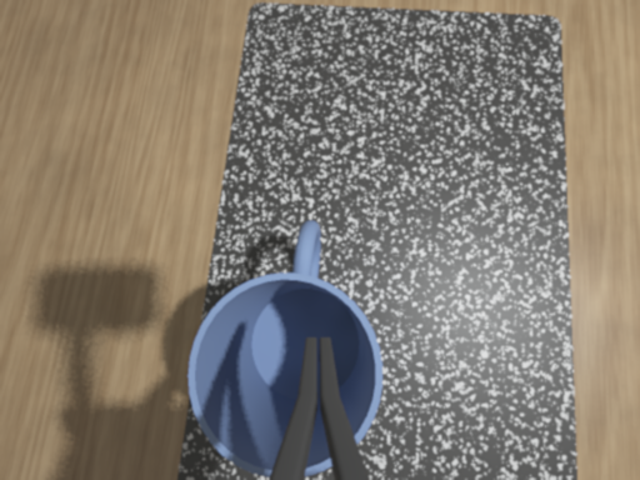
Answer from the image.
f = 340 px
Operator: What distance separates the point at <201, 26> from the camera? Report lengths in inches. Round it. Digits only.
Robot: 12
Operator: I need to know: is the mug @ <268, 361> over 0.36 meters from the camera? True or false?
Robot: false
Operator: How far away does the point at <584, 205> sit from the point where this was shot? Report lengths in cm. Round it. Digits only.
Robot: 27
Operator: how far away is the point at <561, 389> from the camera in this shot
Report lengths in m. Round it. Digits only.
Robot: 0.25
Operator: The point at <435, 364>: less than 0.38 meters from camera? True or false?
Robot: true
